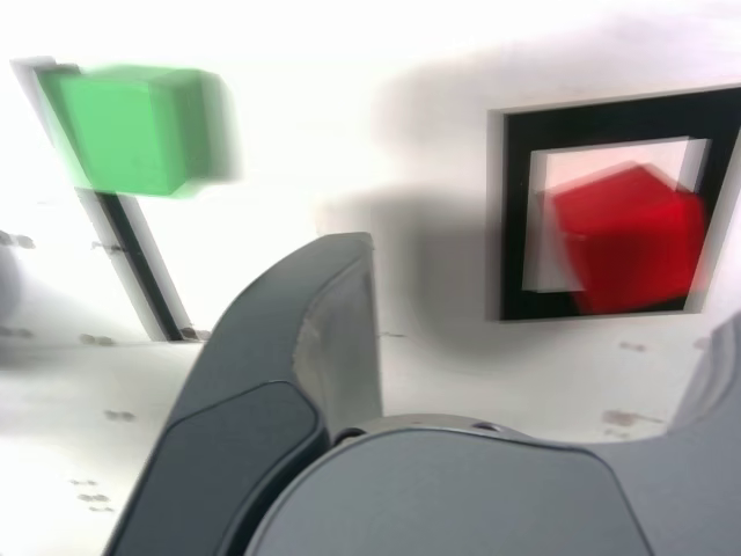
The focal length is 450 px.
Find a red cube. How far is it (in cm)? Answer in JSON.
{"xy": [631, 238], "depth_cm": 16.3}
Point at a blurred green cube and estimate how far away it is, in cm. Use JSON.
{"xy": [138, 126], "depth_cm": 15.5}
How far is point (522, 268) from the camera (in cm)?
21.8
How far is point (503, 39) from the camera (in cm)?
16.7
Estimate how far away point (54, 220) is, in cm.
22.6
